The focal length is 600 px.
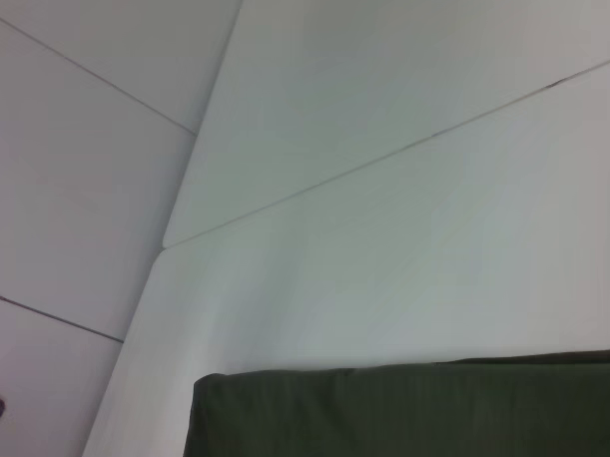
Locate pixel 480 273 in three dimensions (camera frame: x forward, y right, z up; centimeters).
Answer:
(42.6, 12.4, -3.2)

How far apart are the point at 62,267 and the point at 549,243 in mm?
785

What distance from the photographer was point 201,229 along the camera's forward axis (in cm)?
92.0

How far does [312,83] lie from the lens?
0.809 meters

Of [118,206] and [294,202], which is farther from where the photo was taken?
[118,206]

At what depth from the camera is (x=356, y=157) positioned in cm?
63.3

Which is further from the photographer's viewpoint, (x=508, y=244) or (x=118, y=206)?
(x=118, y=206)

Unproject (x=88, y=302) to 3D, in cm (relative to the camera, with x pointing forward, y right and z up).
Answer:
(97.5, -34.6, -11.9)

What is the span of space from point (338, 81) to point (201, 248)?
320mm

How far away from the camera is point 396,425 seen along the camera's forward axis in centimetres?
42.1

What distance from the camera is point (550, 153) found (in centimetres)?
42.7

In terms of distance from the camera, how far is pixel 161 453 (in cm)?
71.2

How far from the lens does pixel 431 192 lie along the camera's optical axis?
0.511 metres

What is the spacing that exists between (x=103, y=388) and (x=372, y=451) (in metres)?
0.652

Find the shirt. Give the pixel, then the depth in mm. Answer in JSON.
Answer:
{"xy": [403, 417], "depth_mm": 419}

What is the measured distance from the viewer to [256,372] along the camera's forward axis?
58.4cm

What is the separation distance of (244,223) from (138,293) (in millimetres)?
325

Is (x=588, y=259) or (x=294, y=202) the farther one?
(x=294, y=202)
